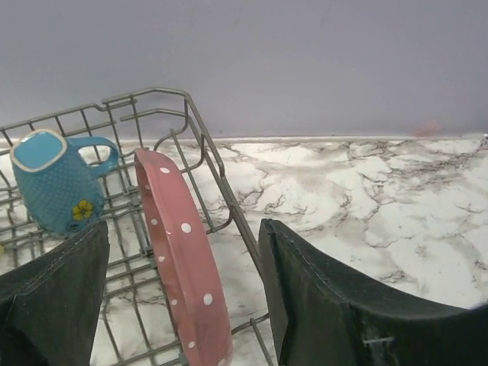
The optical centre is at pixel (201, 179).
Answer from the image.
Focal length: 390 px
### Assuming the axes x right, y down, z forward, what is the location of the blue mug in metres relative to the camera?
(-0.138, 0.006, 0.382)

